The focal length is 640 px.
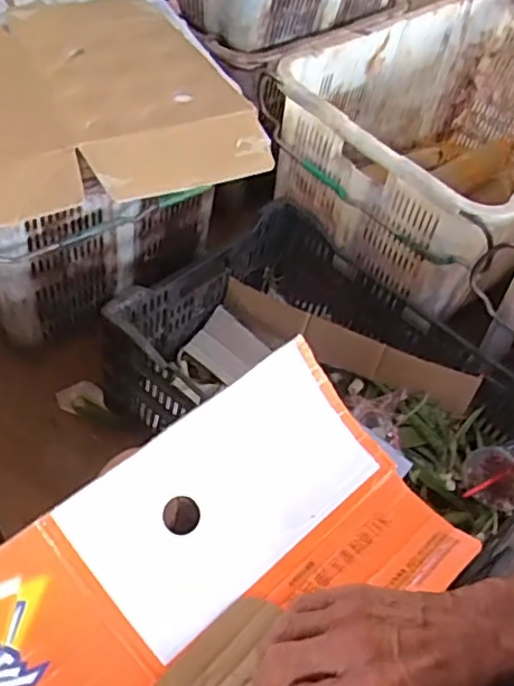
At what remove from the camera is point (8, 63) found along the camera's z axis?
34.36 inches

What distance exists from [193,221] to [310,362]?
705 mm

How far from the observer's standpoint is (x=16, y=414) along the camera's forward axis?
3.349 ft

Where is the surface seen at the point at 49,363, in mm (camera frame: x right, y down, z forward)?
(-344, 36, 1063)

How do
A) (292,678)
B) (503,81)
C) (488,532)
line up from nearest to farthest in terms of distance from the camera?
(292,678) → (488,532) → (503,81)

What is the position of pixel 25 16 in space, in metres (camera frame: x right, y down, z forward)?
(-0.343, -0.480, 0.988)

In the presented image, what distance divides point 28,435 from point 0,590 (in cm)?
66.4

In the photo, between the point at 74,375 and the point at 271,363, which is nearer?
the point at 271,363

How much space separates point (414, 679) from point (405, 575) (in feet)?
0.374

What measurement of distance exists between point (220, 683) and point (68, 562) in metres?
0.121

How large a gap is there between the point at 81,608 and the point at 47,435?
25.46 inches

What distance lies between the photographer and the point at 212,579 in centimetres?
42.0

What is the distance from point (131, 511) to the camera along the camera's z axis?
417mm

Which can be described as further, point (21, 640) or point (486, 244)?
point (486, 244)

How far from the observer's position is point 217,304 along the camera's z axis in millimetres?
1070

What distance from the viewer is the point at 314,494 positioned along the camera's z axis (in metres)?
0.466

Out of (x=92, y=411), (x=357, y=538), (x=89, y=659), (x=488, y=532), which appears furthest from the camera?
(x=92, y=411)

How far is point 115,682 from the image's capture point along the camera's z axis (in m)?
0.379

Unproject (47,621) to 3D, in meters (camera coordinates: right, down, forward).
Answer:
(-0.128, 0.171, 0.379)

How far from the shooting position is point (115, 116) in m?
0.802

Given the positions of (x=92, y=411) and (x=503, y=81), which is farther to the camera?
(x=503, y=81)

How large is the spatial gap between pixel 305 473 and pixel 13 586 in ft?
0.696

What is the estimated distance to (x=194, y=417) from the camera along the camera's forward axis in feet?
1.470
